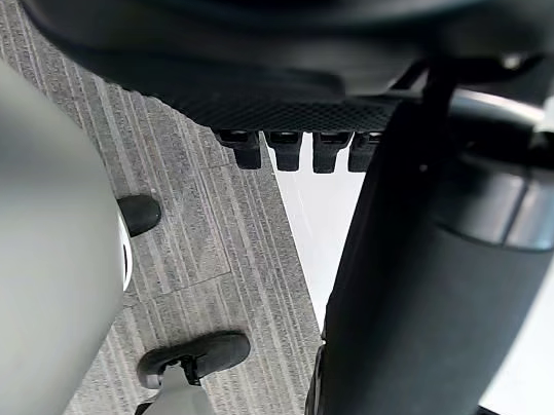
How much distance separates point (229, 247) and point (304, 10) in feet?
1.96

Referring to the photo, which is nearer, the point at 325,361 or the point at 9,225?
the point at 325,361

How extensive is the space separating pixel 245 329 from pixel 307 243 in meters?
0.21

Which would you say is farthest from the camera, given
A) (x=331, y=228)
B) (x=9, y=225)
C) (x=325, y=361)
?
(x=331, y=228)

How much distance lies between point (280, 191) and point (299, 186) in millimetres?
98

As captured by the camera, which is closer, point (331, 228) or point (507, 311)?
point (507, 311)

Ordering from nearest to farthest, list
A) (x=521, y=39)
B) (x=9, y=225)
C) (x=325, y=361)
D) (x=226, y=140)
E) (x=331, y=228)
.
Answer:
(x=521, y=39)
(x=325, y=361)
(x=226, y=140)
(x=9, y=225)
(x=331, y=228)

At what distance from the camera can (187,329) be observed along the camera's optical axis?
57.9cm

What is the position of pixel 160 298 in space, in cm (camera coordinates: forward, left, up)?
(57.3, 20.7, -16.5)

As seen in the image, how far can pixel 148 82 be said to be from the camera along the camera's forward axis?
5.9 centimetres

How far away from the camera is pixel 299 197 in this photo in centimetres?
58.8

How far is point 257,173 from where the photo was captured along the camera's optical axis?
0.66 metres

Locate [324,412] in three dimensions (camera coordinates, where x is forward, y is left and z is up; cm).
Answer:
(6.3, -1.0, -4.4)

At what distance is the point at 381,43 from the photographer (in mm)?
43

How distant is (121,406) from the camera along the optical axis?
0.54m

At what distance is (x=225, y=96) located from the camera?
0.06m

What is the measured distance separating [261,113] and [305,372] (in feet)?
2.21

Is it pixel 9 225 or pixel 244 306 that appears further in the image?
pixel 244 306

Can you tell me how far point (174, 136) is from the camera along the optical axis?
61.3 centimetres

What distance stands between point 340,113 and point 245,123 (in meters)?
0.03

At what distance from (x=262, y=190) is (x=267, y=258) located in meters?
0.14

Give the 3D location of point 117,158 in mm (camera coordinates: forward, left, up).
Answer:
(579, 277, 85)

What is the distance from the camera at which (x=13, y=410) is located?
5.83 inches
